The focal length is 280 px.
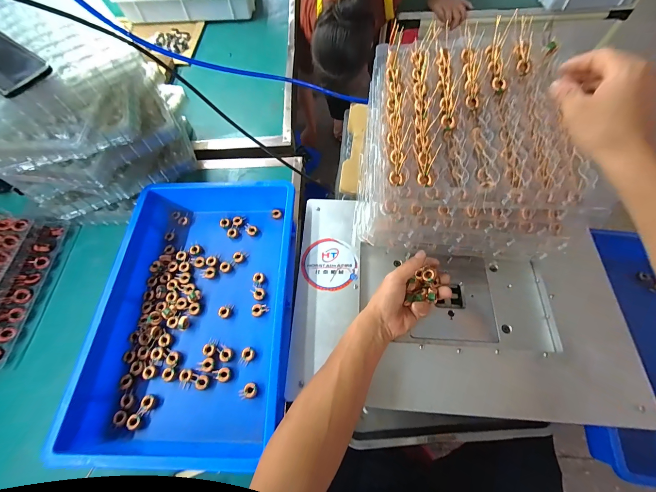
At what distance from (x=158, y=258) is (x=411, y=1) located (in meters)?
1.080

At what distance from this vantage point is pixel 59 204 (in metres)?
0.552

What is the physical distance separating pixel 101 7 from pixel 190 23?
1.693 feet

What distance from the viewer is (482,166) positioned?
1.292ft

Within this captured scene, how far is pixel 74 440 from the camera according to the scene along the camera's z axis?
381mm

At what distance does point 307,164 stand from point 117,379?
1278mm

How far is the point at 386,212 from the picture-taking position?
1.303 ft

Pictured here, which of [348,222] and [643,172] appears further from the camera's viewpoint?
[348,222]

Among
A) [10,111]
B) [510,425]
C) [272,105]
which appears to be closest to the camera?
[10,111]

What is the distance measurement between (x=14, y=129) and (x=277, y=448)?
0.587 m

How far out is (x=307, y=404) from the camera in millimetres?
351

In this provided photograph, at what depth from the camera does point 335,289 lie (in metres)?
0.472

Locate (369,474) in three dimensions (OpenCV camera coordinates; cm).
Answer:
(6.7, 37.3, 46.5)

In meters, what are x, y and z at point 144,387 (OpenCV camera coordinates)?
(-0.286, 0.220, 0.443)

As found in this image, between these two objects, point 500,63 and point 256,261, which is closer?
point 500,63

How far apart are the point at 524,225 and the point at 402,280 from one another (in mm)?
190

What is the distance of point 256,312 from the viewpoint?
48.3 centimetres

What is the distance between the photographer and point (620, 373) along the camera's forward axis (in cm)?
40.5

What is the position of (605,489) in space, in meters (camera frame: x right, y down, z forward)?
(0.895, 0.785, 0.918)

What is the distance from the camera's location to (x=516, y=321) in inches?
17.85

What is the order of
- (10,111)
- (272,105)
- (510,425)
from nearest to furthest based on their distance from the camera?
(10,111)
(510,425)
(272,105)

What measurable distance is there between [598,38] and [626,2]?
0.405ft

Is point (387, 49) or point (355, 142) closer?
point (387, 49)
